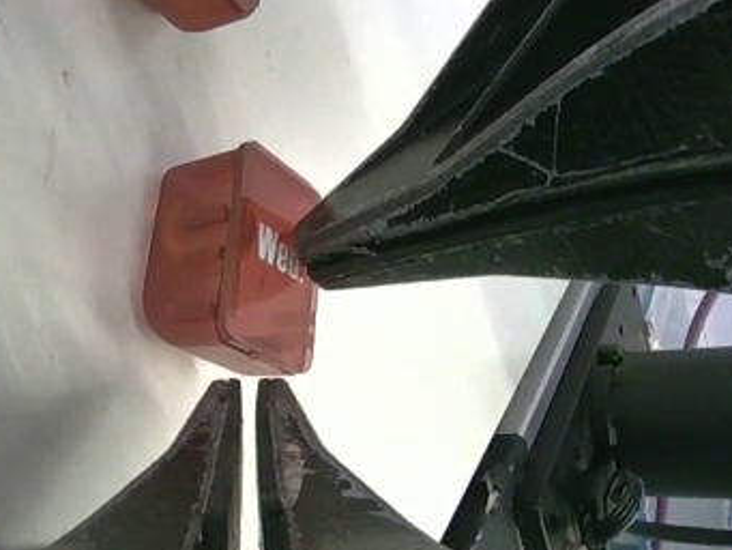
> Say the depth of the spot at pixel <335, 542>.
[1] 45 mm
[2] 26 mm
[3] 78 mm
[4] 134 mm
3
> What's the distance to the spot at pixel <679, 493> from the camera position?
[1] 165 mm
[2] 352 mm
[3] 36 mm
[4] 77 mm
2
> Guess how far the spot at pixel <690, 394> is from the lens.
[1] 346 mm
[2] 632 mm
1
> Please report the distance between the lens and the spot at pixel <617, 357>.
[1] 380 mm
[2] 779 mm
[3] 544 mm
1
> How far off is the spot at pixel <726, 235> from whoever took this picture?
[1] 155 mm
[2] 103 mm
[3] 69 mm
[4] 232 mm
2
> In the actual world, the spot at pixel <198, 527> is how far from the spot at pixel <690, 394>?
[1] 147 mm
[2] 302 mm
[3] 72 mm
2
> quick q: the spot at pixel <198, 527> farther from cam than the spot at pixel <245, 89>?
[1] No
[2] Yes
1
